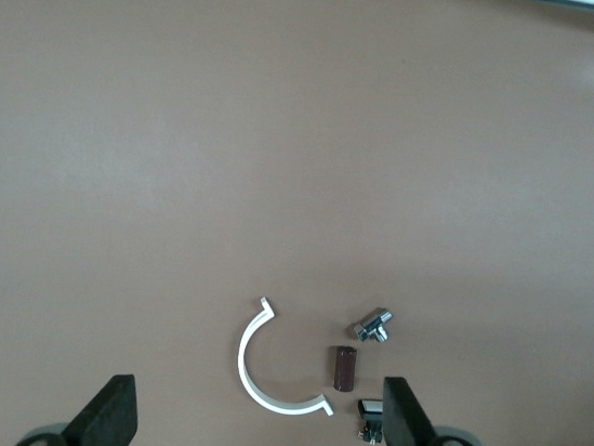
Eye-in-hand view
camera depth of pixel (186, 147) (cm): 60.3
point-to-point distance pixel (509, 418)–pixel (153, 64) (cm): 76.4
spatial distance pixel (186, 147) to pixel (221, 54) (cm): 14.1
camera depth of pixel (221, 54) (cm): 60.5
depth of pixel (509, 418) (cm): 65.7
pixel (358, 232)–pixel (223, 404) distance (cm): 32.9
